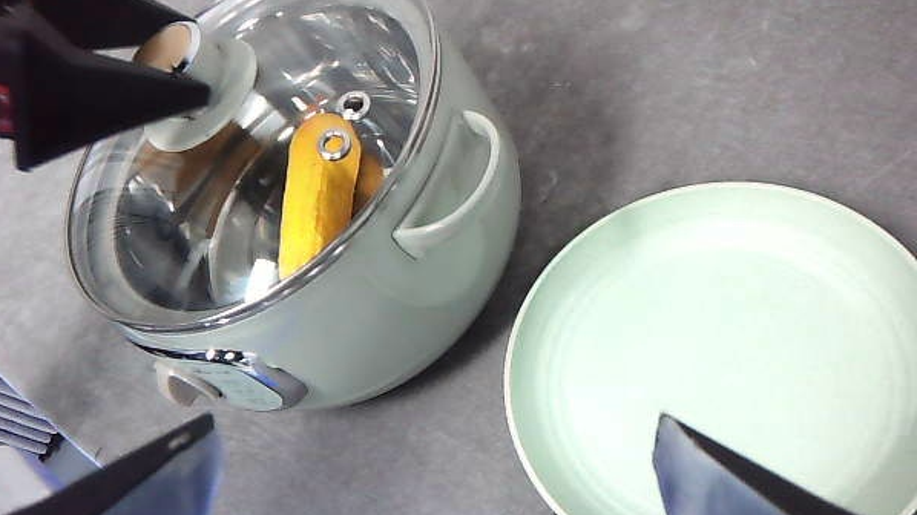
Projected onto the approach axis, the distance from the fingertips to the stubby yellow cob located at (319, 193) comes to 283 millimetres.
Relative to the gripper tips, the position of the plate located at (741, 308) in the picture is higher.
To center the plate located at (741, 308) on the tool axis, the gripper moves 154 millimetres to the right and 60 millimetres down.
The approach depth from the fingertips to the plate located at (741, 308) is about 211 millimetres.
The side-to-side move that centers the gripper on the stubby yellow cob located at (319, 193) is 69 millimetres to the left.
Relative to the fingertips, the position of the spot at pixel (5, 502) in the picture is lower.
